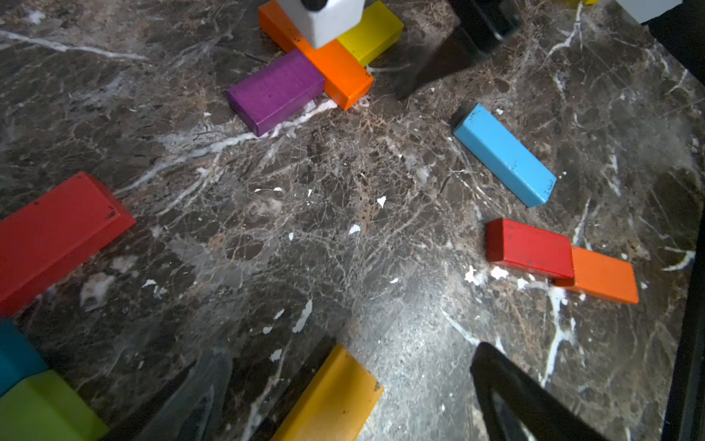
Euclidean distance the darker yellow block located at column 331, row 397 to the red block located at column 527, row 248 (cm)	15.8
real length of the cyan block located at column 503, row 157 (cm)	8.7
foreground pick, the darker yellow block located at column 331, row 397 vs the red block located at column 527, row 248	darker yellow block
the cyan block located at column 503, row 157 width estimate (cm)	3.2
